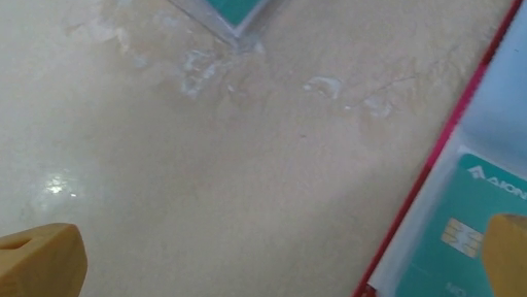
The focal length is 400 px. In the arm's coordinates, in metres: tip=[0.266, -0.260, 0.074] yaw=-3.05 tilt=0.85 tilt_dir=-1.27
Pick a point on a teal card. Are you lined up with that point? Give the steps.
Teal card: pixel (443, 288)
Going straight down, the gripper lands at: (316, 239)
Offset right in the image ~ 0.041 m
Offset up in the image ~ -0.015 m
Image right, in the arm's axes = (cos(yaw), sin(yaw)) = (cos(-3.05), sin(-3.05)) = (-0.996, -0.091)
Image up, in the arm's axes = (-sin(yaw), cos(yaw)) = (0.091, -0.996)
Move = offset right * image right + offset up * image up = 0.041 * (-0.996, -0.091) + (-0.015) * (0.091, -0.996) = (-0.042, 0.011) m
Target = tip + move = (0.266, -0.260) + (-0.042, 0.011) = (0.224, -0.249) m
Distance to move = sqrt((-0.042)**2 + 0.011**2) = 0.043 m
Lined up (within 0.02 m)? 0.043 >= 0.02, so no
